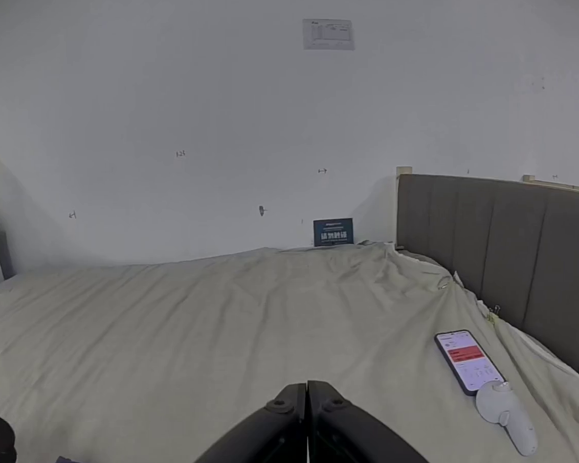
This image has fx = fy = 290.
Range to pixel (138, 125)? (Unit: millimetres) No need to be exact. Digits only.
1163

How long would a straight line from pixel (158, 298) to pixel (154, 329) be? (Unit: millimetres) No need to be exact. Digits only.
199

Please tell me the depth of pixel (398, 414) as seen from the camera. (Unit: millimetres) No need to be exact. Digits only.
336

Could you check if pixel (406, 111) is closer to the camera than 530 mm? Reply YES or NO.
NO

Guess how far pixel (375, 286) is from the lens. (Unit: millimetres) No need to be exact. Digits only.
750

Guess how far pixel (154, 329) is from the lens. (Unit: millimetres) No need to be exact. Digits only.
620

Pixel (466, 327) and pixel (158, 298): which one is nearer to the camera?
pixel (466, 327)

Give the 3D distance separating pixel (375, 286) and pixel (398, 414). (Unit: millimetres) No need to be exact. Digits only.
436

